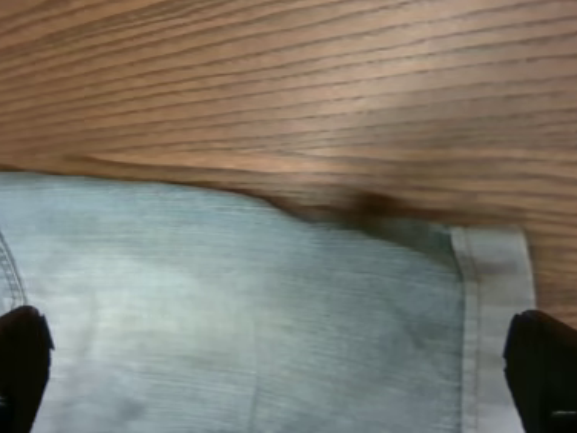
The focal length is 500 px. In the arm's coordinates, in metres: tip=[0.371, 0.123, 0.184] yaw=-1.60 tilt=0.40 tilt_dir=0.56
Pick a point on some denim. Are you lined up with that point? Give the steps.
Denim: pixel (247, 318)
Where the gripper would land: (357, 183)
Gap right in the picture ≈ -0.065 m
Gap up in the picture ≈ -0.087 m
Picture right, in the arm's axes = (cos(yaw), sin(yaw)) = (cos(-1.60), sin(-1.60)) = (-0.029, -1.000)
Picture up, in the arm's axes = (-sin(yaw), cos(yaw)) = (1.000, -0.029)
Move = gap right × picture right + gap up × picture up = -0.065 × (-0.029, -1.000) + (-0.087) × (1.000, -0.029) = (-0.085, 0.068) m
Goal = tip + move = (0.371, 0.123) + (-0.085, 0.068) = (0.286, 0.191) m
Length of the move = √((-0.085)² + 0.068²) = 0.109 m
Lined up (within 0.02 m)? 0.109 ≥ 0.02, so no
